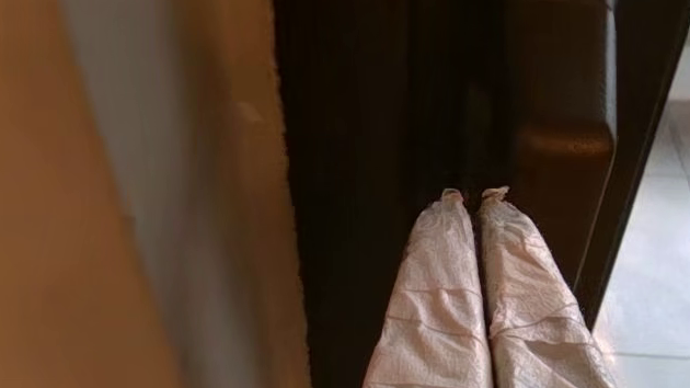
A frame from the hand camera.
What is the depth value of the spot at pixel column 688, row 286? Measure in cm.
I'd say 150.1 cm.
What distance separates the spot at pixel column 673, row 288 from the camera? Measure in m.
Maybe 1.498 m.
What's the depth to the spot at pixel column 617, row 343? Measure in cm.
Roughly 139.5 cm.
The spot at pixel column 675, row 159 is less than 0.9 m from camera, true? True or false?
False.
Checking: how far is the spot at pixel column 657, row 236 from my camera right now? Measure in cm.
The camera is 162.7 cm from the spot at pixel column 657, row 236.
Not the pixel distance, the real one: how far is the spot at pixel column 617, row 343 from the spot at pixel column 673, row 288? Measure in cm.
Roughly 21.7 cm.
